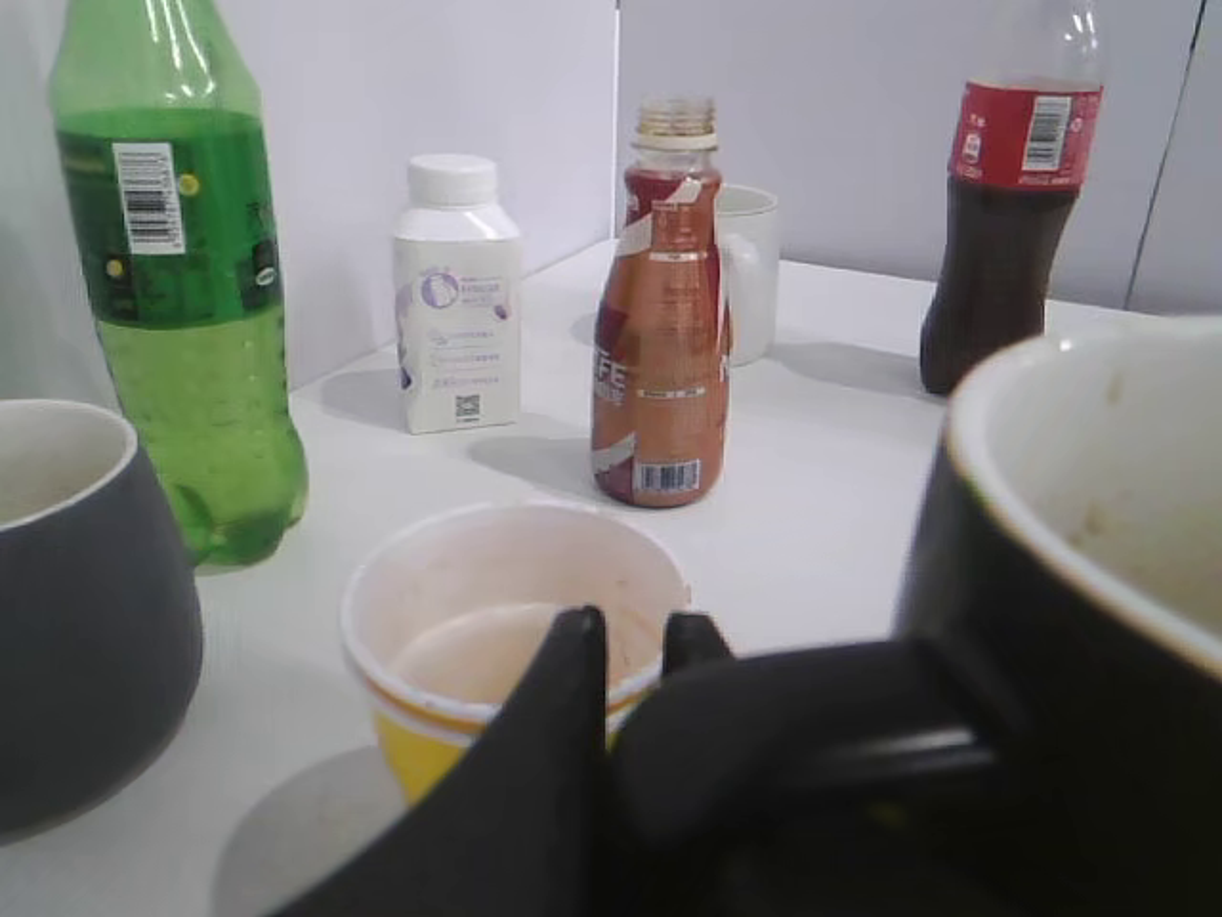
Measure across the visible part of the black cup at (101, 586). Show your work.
True size ≈ 10.2 cm
Endpoints: (101, 409), (101, 799)
Size in the image = 799 - 409 = 390 px
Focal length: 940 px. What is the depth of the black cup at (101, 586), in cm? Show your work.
Depth = focal length · true size / size in the image = 940 · 10.2 / 390 = 24.6 cm
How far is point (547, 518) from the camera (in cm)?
22.7
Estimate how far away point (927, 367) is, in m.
0.51
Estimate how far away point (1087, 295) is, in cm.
70.4
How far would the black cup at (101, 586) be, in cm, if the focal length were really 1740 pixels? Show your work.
Depth = focal length · true size / size in the image = 1740 · 10.2 / 390 = 45.5 cm
